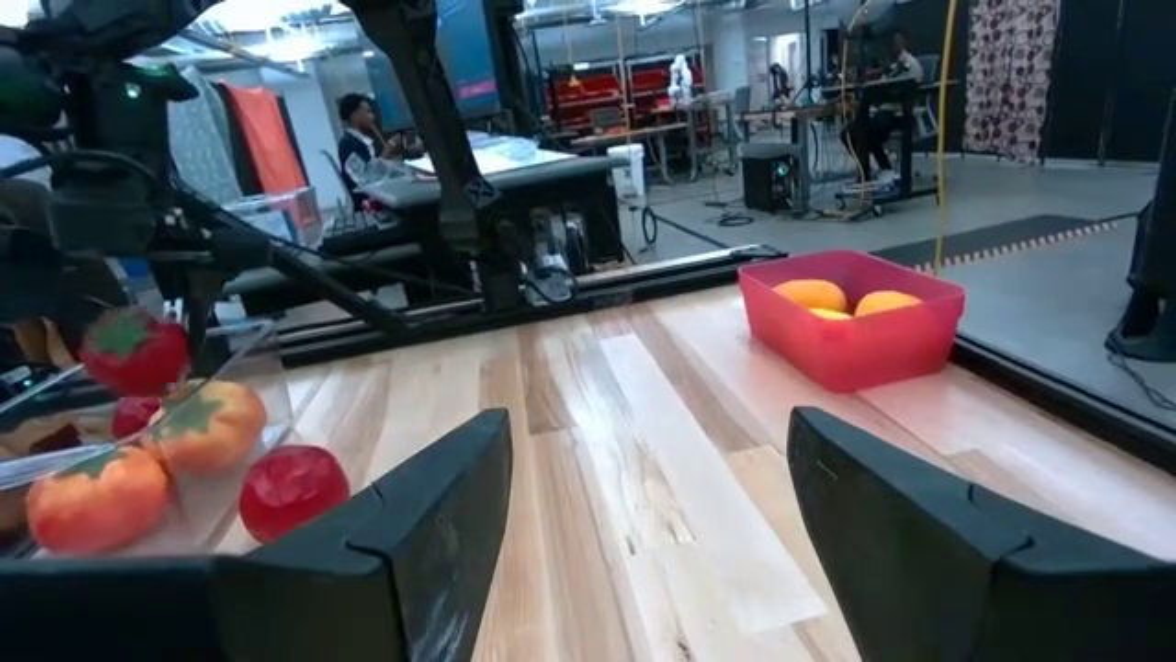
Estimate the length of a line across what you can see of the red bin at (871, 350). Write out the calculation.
True size ≈ 18.5 cm
Edge pixels: (756, 337), (963, 296)
Size in the image = √((963 - 756)² + (337 - 296)²) = 211 px
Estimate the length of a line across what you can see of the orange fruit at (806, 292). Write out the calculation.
True size ≈ 6.5 cm
Edge pixels: (774, 289), (843, 297)
Size in the image = √((843 - 774)² + (297 - 289)²) = 69 px
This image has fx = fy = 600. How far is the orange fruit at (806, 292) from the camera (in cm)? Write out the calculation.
Distance = focal length × true size / size in the image = 600 × 6.5 / 69 = 56.5 cm
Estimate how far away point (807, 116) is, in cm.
439.7
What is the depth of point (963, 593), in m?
0.063
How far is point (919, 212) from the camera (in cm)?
439.3
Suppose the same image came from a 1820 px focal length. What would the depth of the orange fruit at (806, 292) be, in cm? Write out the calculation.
Distance = focal length × true size / size in the image = 1820 × 6.5 / 69 = 171.4 cm
